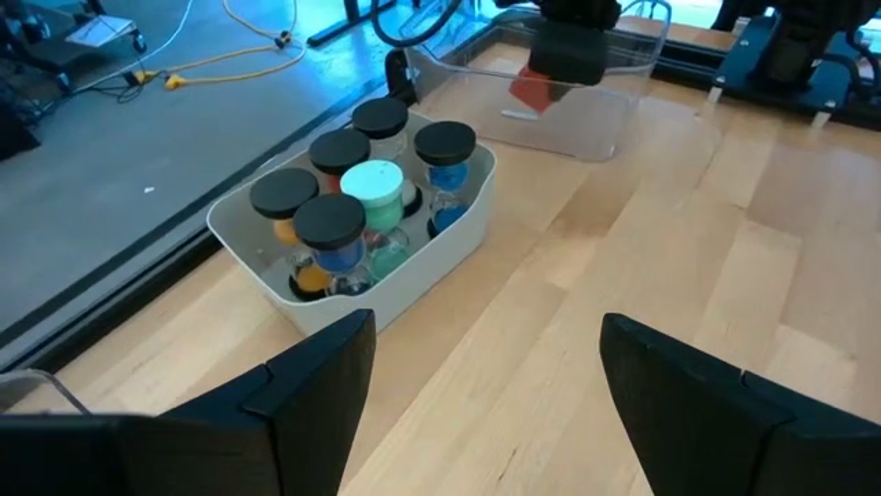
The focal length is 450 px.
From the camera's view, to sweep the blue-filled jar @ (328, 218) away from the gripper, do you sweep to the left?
yes
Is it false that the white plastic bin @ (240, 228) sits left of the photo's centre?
no
